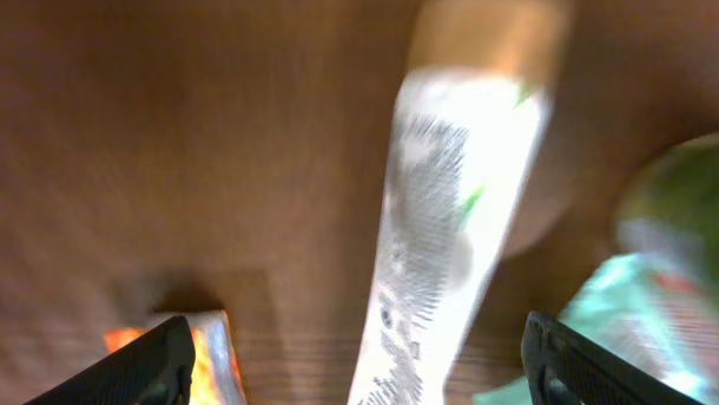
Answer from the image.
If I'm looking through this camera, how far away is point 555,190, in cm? 15.9 cm
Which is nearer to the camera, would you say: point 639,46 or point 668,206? point 668,206
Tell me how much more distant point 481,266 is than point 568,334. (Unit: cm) 4.0 cm
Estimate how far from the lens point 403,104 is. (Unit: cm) 13.1 cm
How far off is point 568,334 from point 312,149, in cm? 12.4 cm
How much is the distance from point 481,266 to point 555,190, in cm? 6.2 cm
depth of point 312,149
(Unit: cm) 17.3 cm
